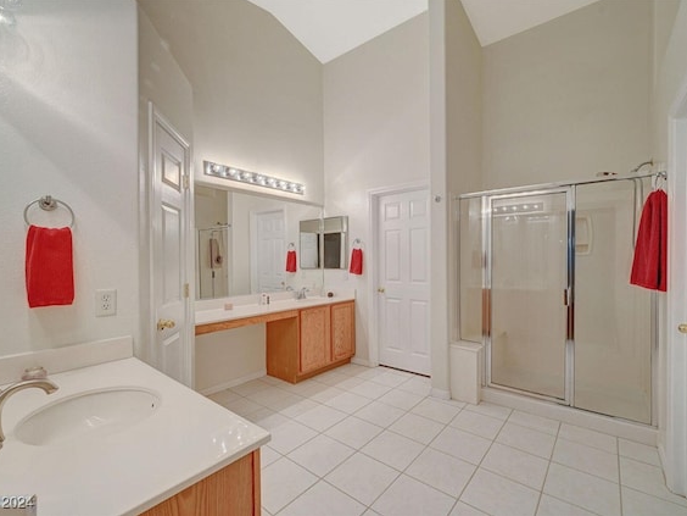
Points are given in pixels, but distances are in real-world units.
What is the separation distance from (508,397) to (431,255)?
1379 mm

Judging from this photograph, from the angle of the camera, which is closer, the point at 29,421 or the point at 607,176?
the point at 29,421

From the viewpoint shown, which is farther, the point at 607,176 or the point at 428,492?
the point at 607,176

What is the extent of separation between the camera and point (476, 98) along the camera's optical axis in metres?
3.41

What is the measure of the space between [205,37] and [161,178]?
180cm

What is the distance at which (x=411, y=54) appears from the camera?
3392mm

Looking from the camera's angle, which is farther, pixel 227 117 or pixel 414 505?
pixel 227 117

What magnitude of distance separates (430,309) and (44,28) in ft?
9.83

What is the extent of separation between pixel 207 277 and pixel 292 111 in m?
2.17

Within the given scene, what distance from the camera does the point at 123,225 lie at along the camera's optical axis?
1556 mm

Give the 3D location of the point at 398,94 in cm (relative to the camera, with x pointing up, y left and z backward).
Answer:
(182, -62, -350)

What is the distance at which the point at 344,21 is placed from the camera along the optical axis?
11.4 ft

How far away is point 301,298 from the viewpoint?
379cm

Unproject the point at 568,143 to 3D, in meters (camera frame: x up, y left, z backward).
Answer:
(1.12, -2.20, -3.01)

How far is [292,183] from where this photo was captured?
3731 millimetres

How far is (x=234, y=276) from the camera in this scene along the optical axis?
3244mm

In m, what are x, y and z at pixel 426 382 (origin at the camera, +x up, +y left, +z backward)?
(-1.29, -0.87, -3.27)

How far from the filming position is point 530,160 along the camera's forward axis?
10.5 feet

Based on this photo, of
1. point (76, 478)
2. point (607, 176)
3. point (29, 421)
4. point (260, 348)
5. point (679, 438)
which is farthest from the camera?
point (260, 348)

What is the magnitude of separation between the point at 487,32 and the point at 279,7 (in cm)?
224

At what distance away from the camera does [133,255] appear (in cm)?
159

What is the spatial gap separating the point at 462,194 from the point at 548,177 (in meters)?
0.95

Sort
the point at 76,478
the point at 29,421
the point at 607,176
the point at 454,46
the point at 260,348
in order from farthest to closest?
the point at 260,348 > the point at 454,46 > the point at 607,176 > the point at 29,421 > the point at 76,478
